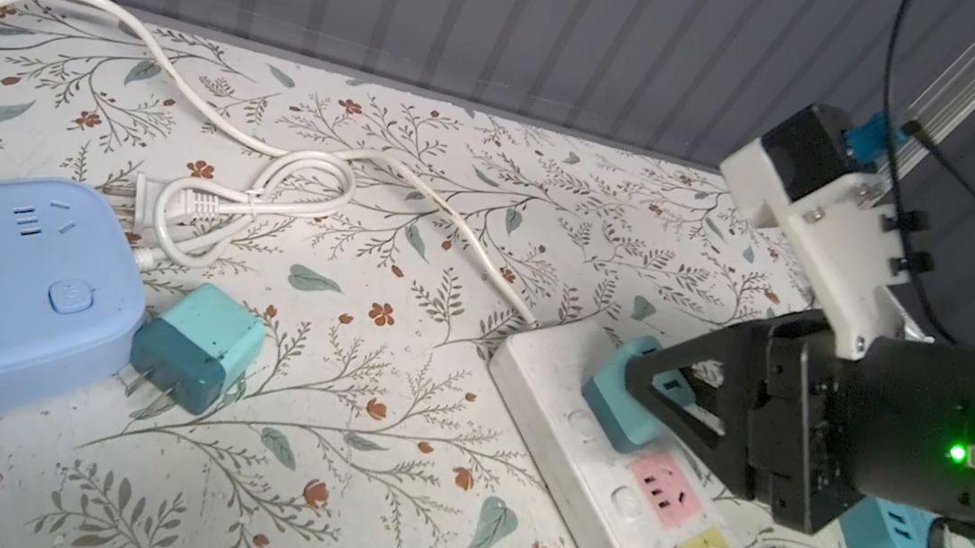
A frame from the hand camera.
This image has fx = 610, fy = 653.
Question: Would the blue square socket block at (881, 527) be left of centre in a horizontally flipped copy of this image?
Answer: yes

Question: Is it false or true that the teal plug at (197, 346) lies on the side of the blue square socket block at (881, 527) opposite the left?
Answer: false

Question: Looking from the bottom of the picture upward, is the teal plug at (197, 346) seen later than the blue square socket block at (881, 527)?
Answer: yes

